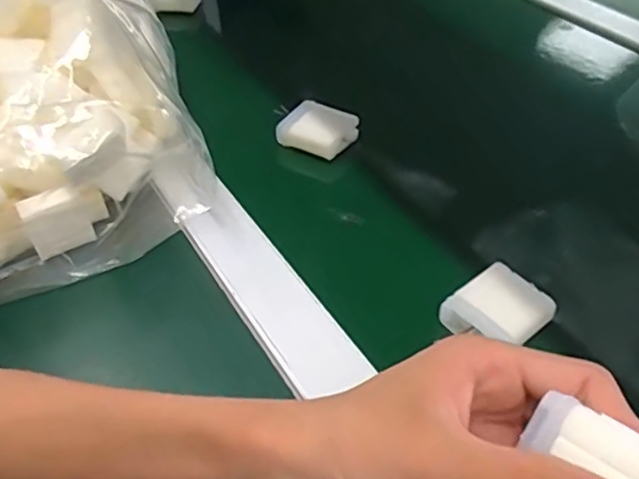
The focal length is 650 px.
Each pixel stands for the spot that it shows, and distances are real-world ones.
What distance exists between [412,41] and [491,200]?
1.747ft

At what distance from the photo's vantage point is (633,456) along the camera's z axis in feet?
0.67

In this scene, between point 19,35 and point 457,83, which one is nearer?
point 19,35

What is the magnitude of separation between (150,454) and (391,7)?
60.48 inches

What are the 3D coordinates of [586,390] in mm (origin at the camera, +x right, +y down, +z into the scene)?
(98, 55, 239)

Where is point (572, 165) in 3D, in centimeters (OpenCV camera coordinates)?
(68.6, -20.1, 176.4)

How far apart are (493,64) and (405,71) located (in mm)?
225

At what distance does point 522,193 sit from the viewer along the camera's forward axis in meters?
1.83

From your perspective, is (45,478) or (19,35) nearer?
(45,478)

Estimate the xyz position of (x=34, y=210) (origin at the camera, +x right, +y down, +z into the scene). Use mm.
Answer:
(-165, -17, 378)

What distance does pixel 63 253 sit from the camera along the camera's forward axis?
15.80 inches

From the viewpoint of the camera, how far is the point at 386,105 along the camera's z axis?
172.5 cm

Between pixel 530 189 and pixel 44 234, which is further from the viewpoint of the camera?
pixel 530 189

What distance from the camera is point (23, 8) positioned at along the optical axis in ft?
1.39

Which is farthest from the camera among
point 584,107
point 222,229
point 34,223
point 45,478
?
point 584,107

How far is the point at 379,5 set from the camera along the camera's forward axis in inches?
64.17

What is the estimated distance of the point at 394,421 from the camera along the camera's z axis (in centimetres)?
23.5

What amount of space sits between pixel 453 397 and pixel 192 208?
229 millimetres

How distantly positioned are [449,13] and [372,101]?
0.29 meters

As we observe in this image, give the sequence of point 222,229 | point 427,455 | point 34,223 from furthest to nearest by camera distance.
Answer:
point 222,229, point 34,223, point 427,455

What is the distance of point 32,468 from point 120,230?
0.18m

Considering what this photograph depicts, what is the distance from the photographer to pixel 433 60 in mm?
1648

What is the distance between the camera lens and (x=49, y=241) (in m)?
0.39
